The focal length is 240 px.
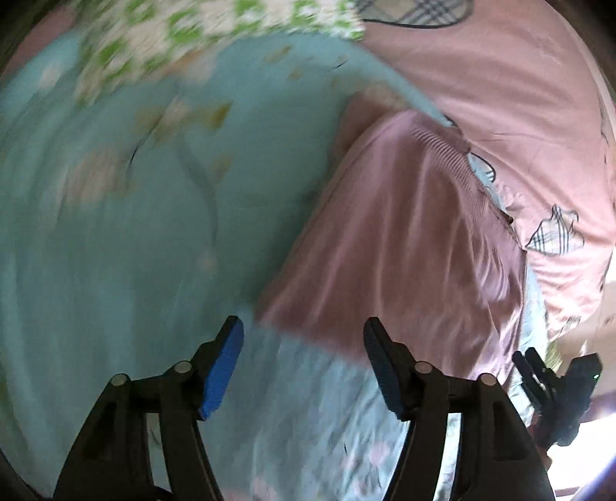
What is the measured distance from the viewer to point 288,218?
0.551 feet

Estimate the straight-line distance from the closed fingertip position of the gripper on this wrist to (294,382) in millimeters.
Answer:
50

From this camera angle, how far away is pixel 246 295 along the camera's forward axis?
0.471 ft

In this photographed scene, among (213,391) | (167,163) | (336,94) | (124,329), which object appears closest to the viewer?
(213,391)

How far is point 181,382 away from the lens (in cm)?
6.3

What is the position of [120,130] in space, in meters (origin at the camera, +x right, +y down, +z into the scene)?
(-0.138, -0.096, 0.118)

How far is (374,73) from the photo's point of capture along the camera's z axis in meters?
0.22

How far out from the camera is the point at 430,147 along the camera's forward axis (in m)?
0.22

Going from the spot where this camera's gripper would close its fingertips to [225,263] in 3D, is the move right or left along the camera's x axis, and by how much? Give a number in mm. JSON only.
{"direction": "left", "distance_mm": 48}

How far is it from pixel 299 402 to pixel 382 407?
77 mm

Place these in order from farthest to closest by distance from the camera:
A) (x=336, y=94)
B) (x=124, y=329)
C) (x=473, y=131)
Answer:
(x=473, y=131) → (x=336, y=94) → (x=124, y=329)

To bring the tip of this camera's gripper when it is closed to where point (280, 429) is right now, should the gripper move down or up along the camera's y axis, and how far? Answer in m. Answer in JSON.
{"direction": "down", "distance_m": 0.081}

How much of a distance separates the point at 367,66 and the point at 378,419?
1.270ft

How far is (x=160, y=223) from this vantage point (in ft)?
0.41

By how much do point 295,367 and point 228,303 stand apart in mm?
61

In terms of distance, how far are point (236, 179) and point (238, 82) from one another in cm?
10.6

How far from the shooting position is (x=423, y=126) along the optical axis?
8.87 inches

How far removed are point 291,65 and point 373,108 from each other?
0.329 ft

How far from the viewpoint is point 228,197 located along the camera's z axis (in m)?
0.15

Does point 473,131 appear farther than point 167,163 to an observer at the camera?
Yes

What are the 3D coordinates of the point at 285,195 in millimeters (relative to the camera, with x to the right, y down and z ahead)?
(-14, -47, 170)

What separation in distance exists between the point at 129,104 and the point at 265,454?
286 millimetres

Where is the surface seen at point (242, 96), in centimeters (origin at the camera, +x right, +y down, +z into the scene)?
(-5.3, -14.1, 16.6)

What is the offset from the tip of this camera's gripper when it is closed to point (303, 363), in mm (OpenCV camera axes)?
(0, 36, 20)

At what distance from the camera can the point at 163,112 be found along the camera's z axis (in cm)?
13.6

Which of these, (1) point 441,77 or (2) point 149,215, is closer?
(2) point 149,215
